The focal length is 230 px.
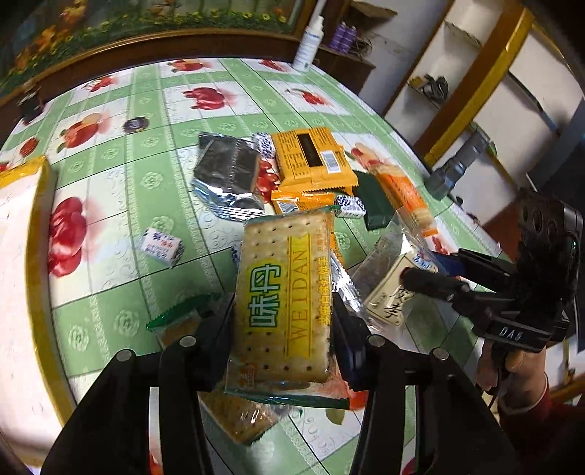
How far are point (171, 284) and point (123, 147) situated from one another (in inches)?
7.26

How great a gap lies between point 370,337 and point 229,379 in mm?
66

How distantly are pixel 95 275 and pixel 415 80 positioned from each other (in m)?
1.44

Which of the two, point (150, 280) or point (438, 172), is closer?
point (150, 280)

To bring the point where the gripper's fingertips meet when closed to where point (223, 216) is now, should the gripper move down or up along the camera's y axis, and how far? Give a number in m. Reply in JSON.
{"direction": "up", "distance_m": 0.055}

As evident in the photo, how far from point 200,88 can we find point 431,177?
428 mm

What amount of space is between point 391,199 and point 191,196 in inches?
9.40

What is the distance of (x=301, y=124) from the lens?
0.31 metres

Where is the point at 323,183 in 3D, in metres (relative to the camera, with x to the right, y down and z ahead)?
(0.042, -0.056, 0.218)

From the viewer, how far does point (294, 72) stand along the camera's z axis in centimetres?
45.6

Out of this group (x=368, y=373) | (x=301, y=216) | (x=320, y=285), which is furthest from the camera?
(x=301, y=216)

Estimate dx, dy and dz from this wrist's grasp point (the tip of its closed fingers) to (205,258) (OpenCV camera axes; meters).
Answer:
(-0.060, -0.020, 0.040)

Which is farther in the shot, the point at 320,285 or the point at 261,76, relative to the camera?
the point at 261,76

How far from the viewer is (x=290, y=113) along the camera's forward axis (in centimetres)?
32.2

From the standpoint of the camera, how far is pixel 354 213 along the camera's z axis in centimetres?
22.7

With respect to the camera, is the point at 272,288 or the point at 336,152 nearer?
the point at 272,288

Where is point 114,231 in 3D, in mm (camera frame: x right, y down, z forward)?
(-144, -7, 156)

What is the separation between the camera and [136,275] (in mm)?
147

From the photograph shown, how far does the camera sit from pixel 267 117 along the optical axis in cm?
29.9

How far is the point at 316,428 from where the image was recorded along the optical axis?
0.12m

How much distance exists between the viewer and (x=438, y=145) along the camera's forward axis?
997mm

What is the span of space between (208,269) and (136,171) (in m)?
0.13

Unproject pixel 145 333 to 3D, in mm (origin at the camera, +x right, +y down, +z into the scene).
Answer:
(-96, 66, 129)

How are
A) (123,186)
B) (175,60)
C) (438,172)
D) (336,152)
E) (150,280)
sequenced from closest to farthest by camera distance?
(150,280), (123,186), (336,152), (438,172), (175,60)

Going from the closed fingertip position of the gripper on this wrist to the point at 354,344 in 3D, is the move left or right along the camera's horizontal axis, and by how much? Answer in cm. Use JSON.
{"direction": "right", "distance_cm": 2.8}

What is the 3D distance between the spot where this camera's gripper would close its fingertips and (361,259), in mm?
115

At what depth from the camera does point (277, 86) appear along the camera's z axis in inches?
14.49
